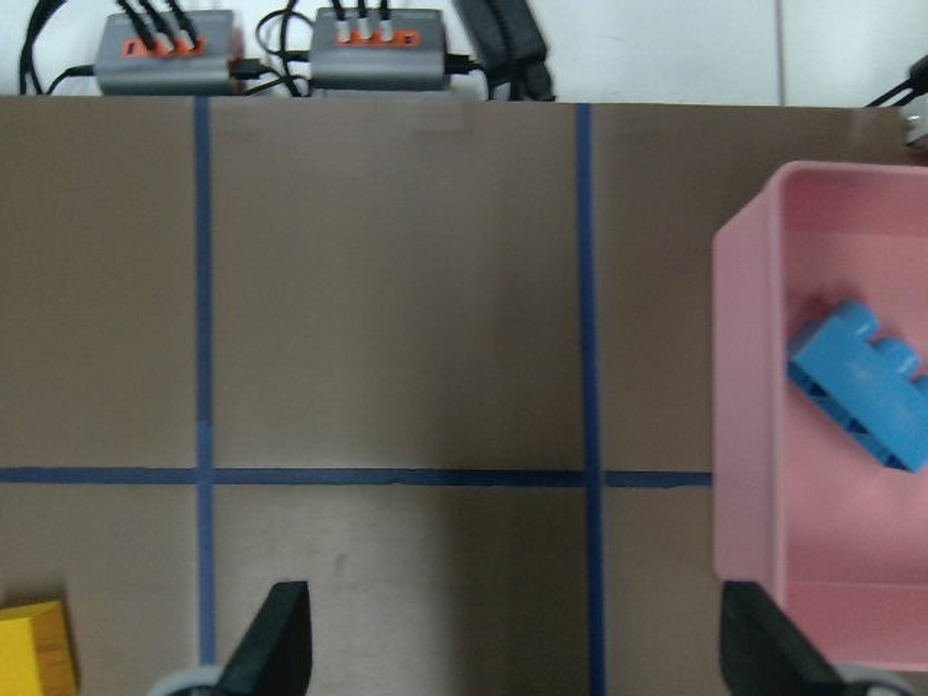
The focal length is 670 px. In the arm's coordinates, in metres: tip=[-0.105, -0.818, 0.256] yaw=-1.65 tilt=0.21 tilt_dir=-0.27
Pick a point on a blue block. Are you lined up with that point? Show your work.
Blue block: pixel (859, 380)
Going straight down, the gripper lands at: (476, 480)
Offset right in the image ≈ 0.220 m
Offset up in the image ≈ 0.055 m
Image right, in the arm's axes = (cos(yaw), sin(yaw)) = (cos(-1.65), sin(-1.65)) = (-0.079, -0.997)
Image up, in the arm's axes = (-sin(yaw), cos(yaw)) = (0.997, -0.079)
Move = offset right · image right + offset up · image up = 0.220 · (-0.079, -0.997) + 0.055 · (0.997, -0.079) = (0.037, -0.224) m
Target = tip + move = (-0.105, -0.818) + (0.037, -0.224) = (-0.068, -1.042) m
Length of the move = √(0.037² + (-0.224)²) = 0.227 m
Lined up (within 0.02 m)? 0.227 ≥ 0.02, so no
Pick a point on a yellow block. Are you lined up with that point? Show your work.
Yellow block: pixel (36, 667)
Going straight down, the gripper lands at: (476, 480)
Offset right in the image ≈ -0.260 m
Offset up in the image ≈ -0.101 m
Image right, in the arm's axes = (cos(yaw), sin(yaw)) = (cos(-1.65), sin(-1.65)) = (-0.079, -0.997)
Image up, in the arm's axes = (-sin(yaw), cos(yaw)) = (0.997, -0.079)
Move = offset right · image right + offset up · image up = -0.260 · (-0.079, -0.997) + (-0.101) · (0.997, -0.079) = (-0.080, 0.267) m
Target = tip + move = (-0.105, -0.818) + (-0.080, 0.267) = (-0.185, -0.551) m
Length of the move = √((-0.080)² + 0.267²) = 0.279 m
Lined up (within 0.02 m)? 0.279 ≥ 0.02, so no
